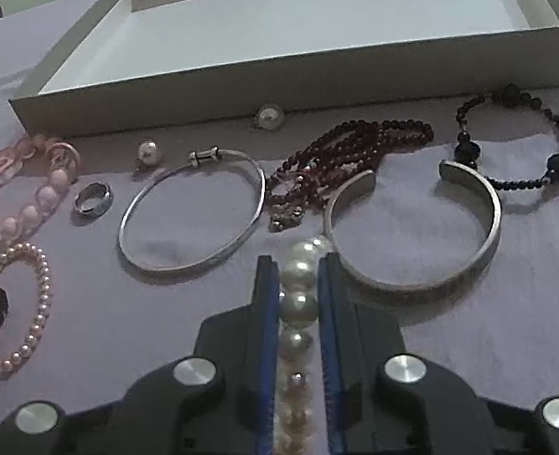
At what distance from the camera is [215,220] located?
8.58 inches

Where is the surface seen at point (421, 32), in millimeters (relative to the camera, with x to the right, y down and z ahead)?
(83, -112, 276)

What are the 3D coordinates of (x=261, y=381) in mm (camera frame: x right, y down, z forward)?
(-3, 24, 79)

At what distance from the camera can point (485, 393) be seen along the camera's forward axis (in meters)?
0.141

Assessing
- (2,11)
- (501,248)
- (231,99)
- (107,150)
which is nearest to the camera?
(501,248)

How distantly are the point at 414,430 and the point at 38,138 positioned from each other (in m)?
0.286

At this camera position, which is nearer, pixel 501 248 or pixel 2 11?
pixel 501 248

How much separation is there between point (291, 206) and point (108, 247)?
8.4 cm

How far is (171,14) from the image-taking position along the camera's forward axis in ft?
1.260

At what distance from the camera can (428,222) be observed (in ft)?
0.620

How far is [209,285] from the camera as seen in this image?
0.644 feet

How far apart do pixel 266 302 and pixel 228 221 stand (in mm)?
120

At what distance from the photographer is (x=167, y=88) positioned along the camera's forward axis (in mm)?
251

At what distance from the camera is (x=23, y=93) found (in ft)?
0.959

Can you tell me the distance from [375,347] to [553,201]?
131 mm

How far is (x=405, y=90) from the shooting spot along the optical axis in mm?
230

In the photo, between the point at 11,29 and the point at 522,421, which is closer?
the point at 522,421
